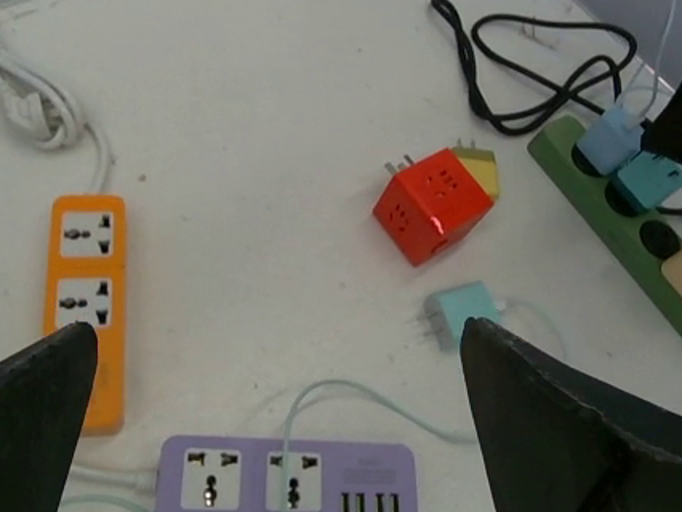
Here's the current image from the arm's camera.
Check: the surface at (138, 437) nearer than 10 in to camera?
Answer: nope
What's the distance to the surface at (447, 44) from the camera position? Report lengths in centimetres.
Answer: 62.4 cm
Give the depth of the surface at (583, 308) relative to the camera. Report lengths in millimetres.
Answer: 527 mm
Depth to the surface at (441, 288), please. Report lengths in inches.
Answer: 19.7 in
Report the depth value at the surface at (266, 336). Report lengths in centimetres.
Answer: 44.6 cm
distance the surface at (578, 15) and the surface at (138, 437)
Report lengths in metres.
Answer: 0.633 m
